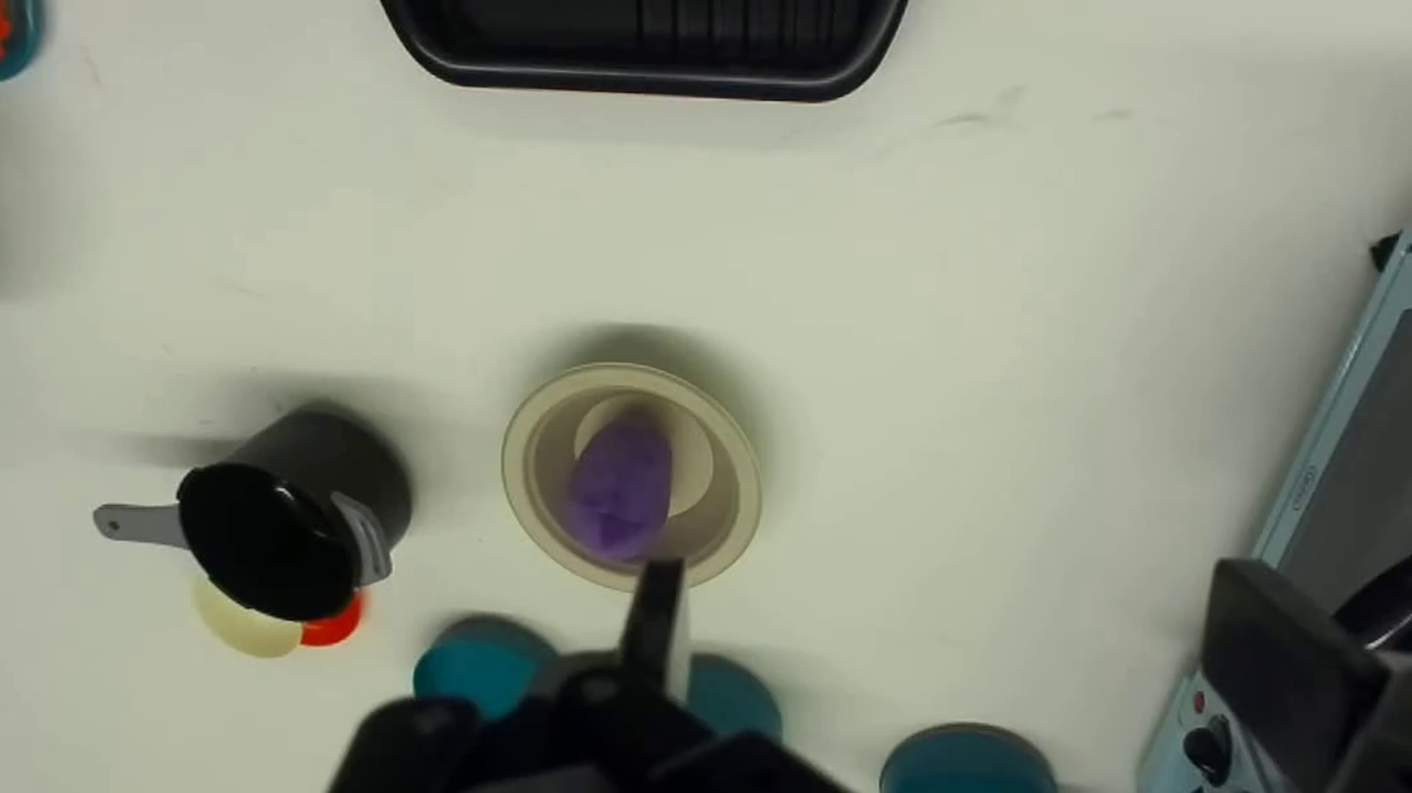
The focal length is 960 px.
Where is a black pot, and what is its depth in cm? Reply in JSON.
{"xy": [286, 518], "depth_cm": 59.5}
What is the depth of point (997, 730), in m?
0.672
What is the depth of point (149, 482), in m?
0.657
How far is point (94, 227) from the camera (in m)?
0.559
